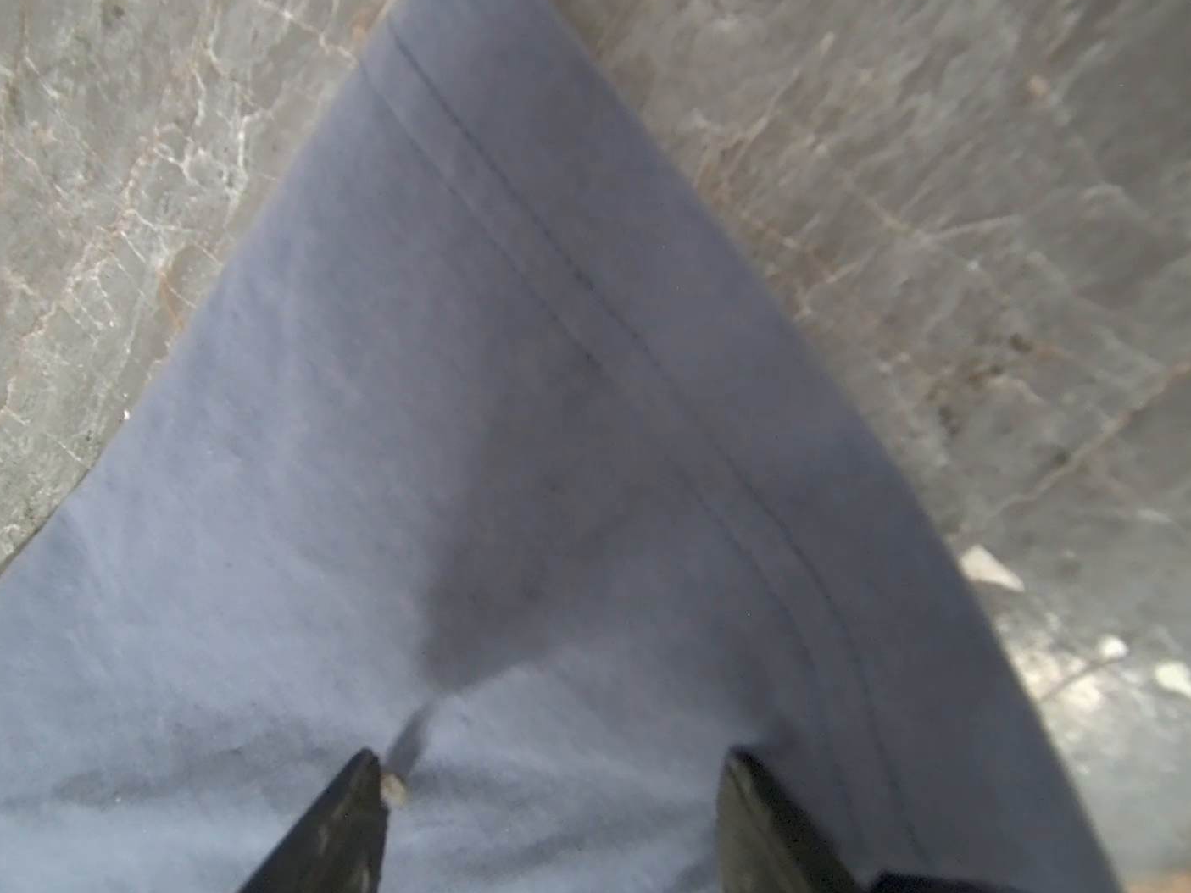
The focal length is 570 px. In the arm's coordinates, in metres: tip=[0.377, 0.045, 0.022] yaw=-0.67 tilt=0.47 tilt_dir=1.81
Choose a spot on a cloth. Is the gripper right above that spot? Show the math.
Cloth: at (496, 494)
Spot straight below the gripper: (575, 739)
Offset right in the image ~ -0.014 m
Offset up in the image ~ 0.041 m
Image right, in the arm's axes = (cos(yaw), sin(yaw)) = (cos(-0.67), sin(-0.67)) = (0.784, -0.621)
Image up, in the arm's axes = (-sin(yaw), cos(yaw)) = (0.621, 0.784)
Move = offset right * image right + offset up * image up = -0.014 * (0.784, -0.621) + 0.041 * (0.621, 0.784) = (0.014, 0.041) m
Goal = tip + move = (0.377, 0.045) + (0.014, 0.041) = (0.391, 0.086) m
Distance to move = sqrt(0.014**2 + 0.041**2) = 0.043 m
Lined up (within 0.02 m)? 0.043 >= 0.02, so no
